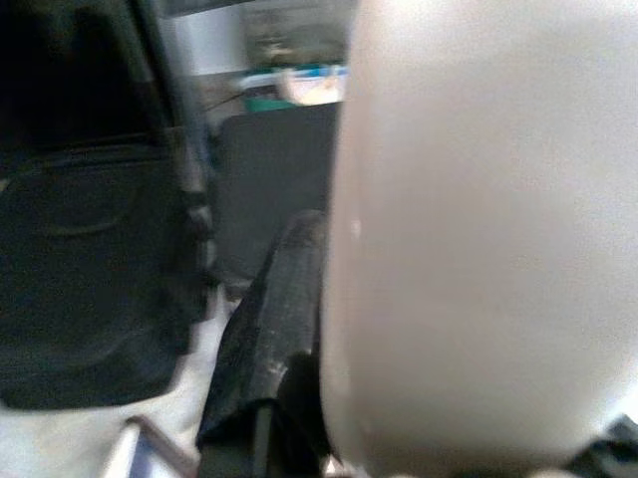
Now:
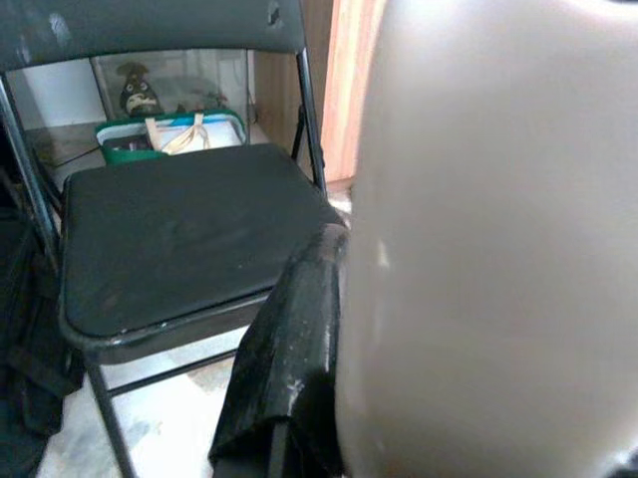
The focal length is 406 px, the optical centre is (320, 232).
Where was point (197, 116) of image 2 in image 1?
[334, 67]
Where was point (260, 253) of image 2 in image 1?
hidden
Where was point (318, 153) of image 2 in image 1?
hidden
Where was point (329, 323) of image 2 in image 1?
moved
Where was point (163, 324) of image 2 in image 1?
hidden
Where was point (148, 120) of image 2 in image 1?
[287, 70]
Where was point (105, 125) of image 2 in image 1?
[249, 74]
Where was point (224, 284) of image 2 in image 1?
hidden
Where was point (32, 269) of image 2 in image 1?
[182, 206]
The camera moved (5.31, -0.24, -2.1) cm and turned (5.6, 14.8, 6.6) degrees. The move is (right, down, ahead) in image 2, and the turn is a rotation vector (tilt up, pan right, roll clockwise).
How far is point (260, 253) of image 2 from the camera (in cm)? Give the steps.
Same point in image 1: hidden, so can't triangulate
Depth by eye ≈ 52.8 cm
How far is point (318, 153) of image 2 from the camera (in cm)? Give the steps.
Same point in image 1: hidden, so can't triangulate
Depth by eye ≈ 71.7 cm
